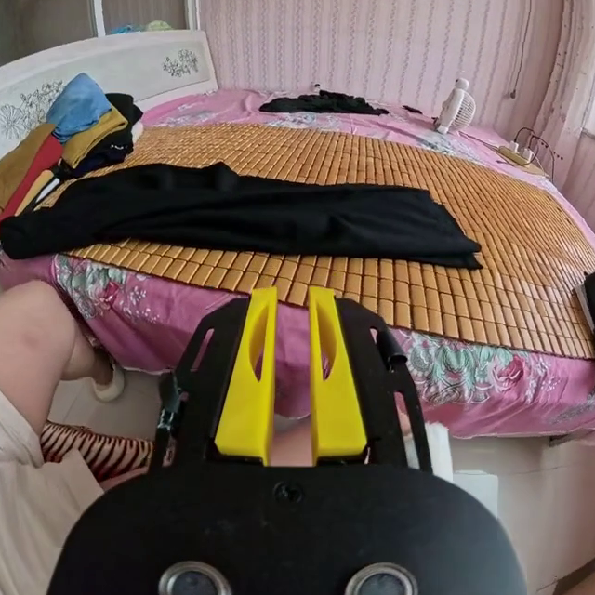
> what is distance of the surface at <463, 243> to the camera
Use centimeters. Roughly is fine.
roughly 40cm
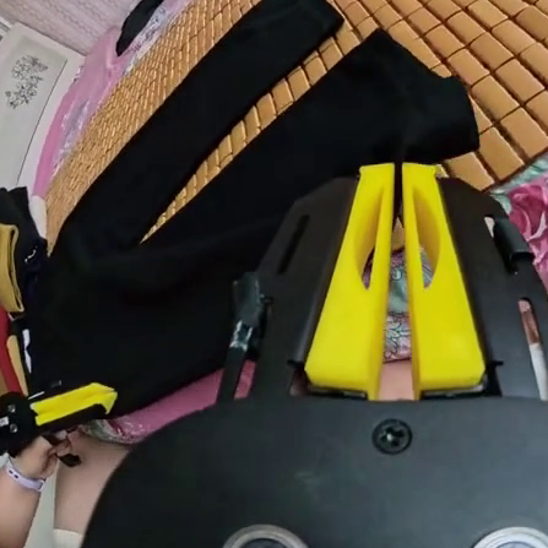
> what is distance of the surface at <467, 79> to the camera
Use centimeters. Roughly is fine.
roughly 20cm
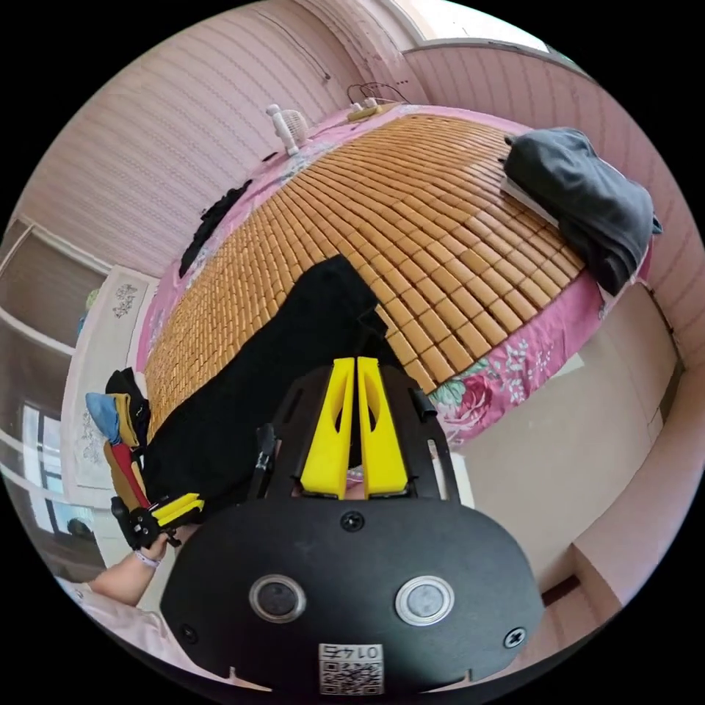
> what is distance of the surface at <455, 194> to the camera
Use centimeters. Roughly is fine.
roughly 25cm
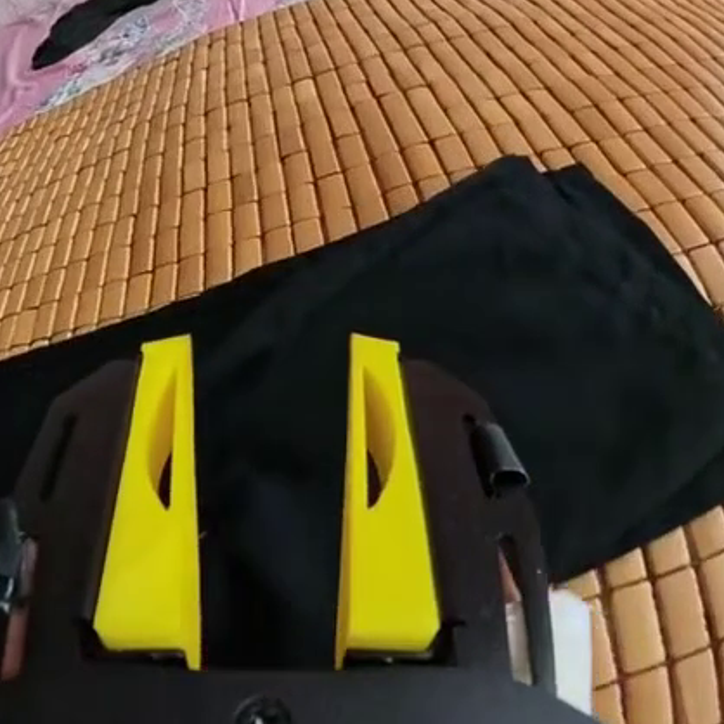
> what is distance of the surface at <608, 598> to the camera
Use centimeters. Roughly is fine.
roughly 19cm
